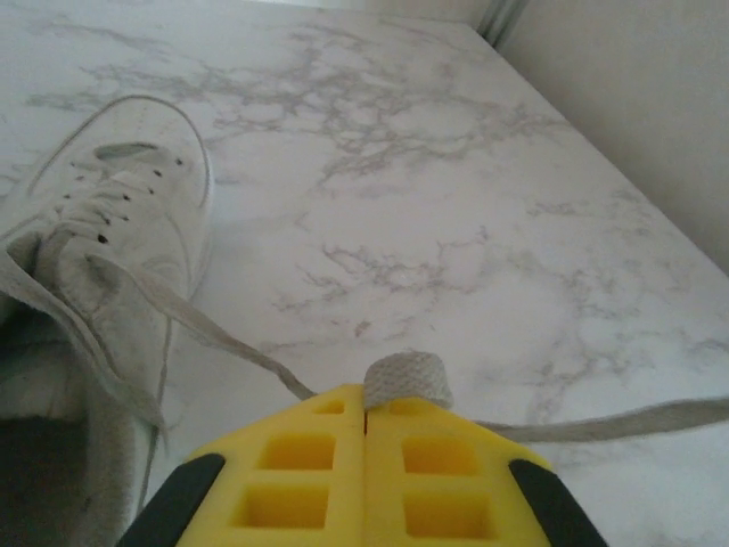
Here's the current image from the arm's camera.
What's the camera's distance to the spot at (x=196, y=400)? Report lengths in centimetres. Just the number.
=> 21.2
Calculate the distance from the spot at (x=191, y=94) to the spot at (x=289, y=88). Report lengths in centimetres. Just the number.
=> 8.8
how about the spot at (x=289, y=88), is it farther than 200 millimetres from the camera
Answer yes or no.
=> Yes.
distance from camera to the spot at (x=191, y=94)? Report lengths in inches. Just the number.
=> 13.7
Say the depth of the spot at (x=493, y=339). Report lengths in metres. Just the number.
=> 0.298
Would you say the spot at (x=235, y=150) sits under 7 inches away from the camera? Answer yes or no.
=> No.
